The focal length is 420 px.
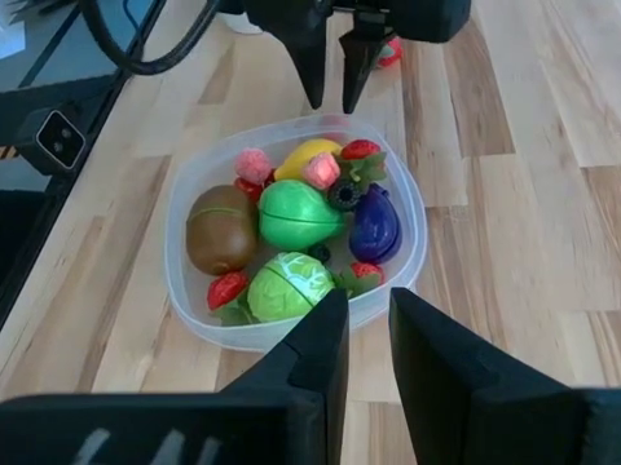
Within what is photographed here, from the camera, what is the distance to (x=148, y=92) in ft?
1.565

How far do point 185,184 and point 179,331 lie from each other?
0.452ft

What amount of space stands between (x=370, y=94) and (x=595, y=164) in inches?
8.01

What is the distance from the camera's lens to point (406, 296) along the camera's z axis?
10.0 centimetres

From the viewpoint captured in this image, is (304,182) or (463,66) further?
(463,66)

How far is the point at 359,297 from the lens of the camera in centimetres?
25.3

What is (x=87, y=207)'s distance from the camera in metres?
0.392

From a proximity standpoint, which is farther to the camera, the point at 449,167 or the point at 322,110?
the point at 322,110

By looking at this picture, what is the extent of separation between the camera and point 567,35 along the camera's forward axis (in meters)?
0.401

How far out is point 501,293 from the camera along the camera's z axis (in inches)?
10.65

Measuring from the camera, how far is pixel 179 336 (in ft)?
0.989

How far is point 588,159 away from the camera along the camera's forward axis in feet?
1.034

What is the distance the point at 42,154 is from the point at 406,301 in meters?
0.400

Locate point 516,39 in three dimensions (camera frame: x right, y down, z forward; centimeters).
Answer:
(20.8, -19.5, 41.2)

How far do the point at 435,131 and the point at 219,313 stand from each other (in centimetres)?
23.6

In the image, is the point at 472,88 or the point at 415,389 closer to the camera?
the point at 415,389

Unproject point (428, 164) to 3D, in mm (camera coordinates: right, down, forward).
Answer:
(98, -56, 344)
